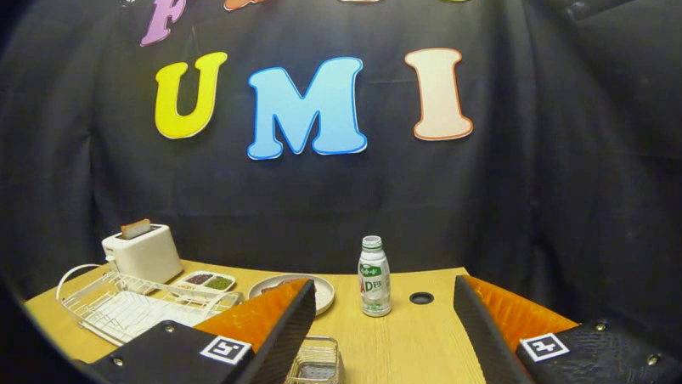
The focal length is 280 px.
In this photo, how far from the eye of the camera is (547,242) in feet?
1.985

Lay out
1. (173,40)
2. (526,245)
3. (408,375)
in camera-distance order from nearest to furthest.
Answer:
(408,375) < (526,245) < (173,40)

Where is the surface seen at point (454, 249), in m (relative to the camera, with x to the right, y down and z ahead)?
(0.309, 0.189, 0.714)

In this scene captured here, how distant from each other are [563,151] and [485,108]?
9.96 inches

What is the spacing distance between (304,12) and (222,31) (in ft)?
0.945

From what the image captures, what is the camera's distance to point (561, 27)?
414 mm

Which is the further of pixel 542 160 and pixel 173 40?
pixel 173 40

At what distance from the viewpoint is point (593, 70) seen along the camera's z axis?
1.198 feet

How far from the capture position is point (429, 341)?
403 mm

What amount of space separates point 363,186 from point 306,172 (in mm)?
158

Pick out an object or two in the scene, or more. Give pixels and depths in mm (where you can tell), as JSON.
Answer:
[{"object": "counter", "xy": [397, 375], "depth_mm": 329}, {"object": "white dish rack", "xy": [121, 307]}, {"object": "plate", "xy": [323, 291], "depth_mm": 619}, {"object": "toaster", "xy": [143, 252]}, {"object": "bottle", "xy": [374, 278], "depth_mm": 483}, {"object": "wire basket", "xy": [317, 369]}]

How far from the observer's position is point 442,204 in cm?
70.0

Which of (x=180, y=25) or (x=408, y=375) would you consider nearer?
(x=408, y=375)

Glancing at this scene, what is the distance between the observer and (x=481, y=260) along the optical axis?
0.711 metres

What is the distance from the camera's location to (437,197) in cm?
70.0

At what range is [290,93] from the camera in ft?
2.357

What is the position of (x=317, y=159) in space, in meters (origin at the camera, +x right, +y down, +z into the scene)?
(-0.065, -0.098, 0.733)

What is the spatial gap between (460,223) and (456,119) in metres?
0.326
